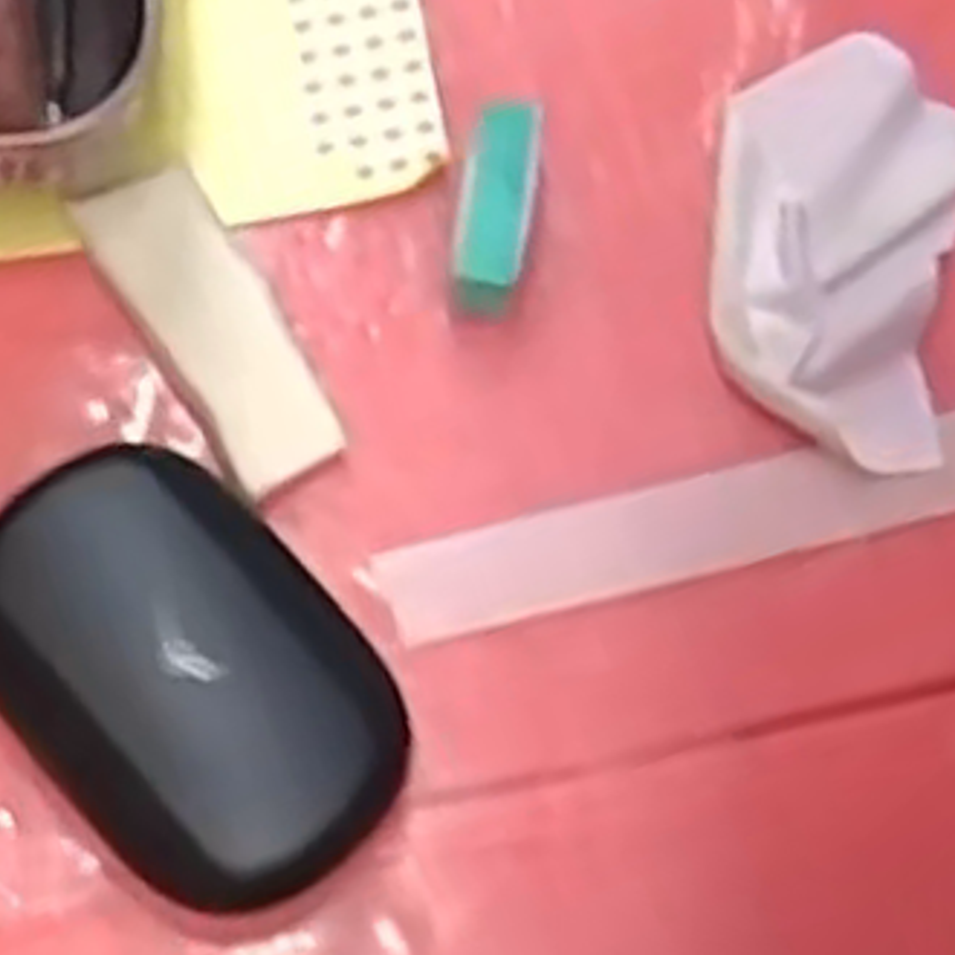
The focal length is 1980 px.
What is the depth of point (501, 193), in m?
0.38
